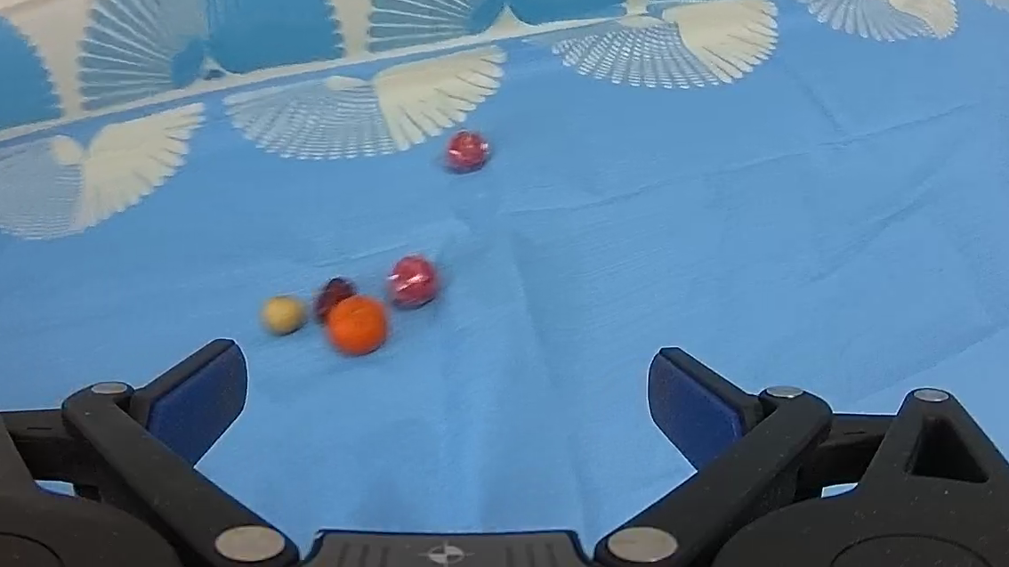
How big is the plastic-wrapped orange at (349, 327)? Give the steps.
Real span ≈ 3.7 cm
Endpoints: (328, 335), (385, 316)
Span in pixels = √((385 − 328)² + (335 − 316)²) = 60 px
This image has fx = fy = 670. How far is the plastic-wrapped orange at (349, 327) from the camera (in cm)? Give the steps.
Distance = focal length × real span / span in pixels = 670 × 3.7 / 60 = 41.3 cm
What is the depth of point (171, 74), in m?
0.623
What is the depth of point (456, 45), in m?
0.664
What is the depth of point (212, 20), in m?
0.608
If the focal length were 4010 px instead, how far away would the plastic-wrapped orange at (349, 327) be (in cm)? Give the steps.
Distance = focal length × real span / span in pixels = 4010 × 3.7 / 60 = 247.3 cm
